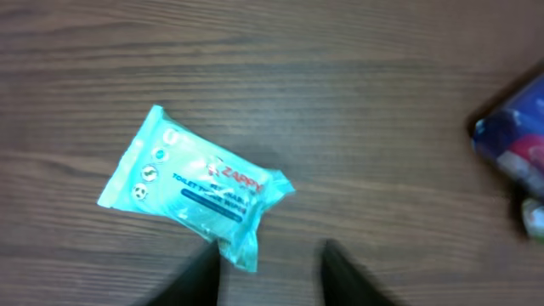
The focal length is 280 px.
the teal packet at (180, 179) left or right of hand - Left.
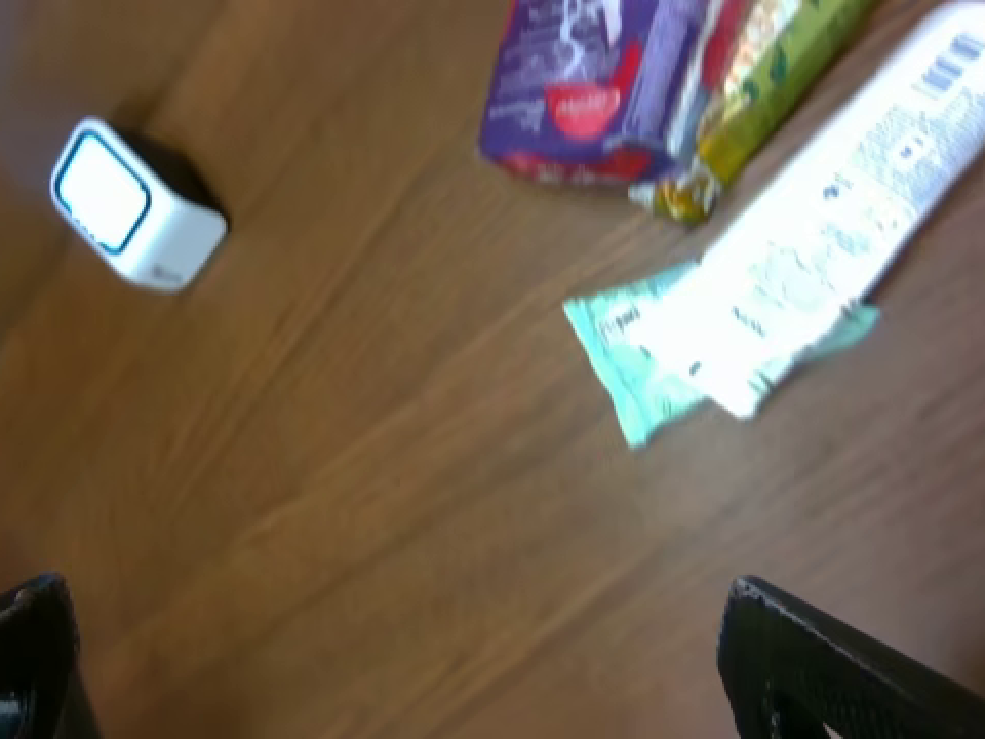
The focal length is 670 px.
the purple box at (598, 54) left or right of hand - Right.
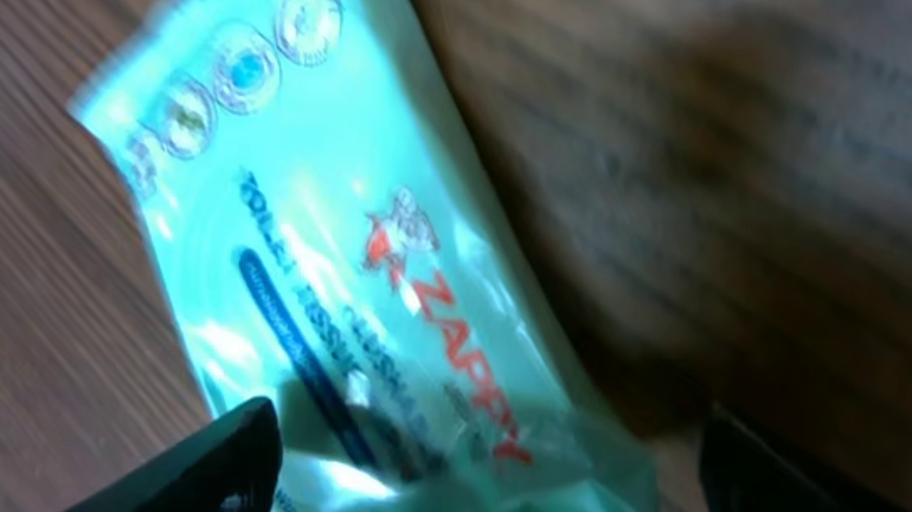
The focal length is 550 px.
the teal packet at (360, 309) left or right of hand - Left.
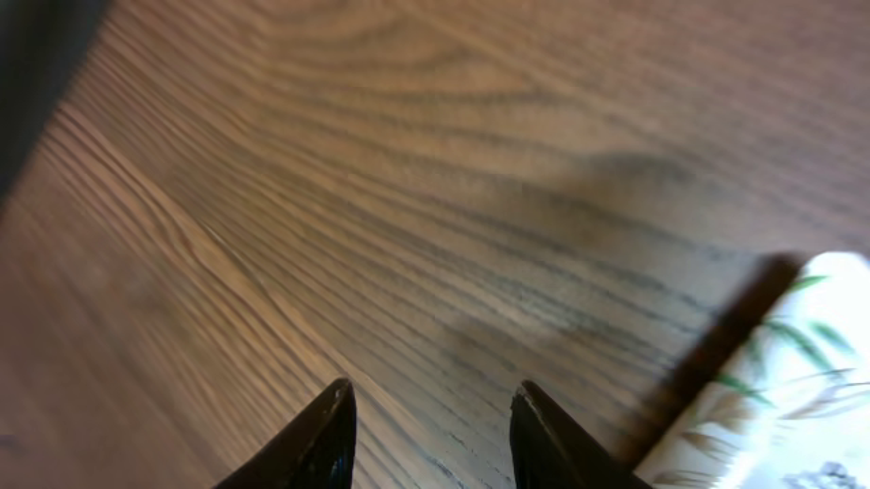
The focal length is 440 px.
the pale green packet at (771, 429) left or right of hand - Right.
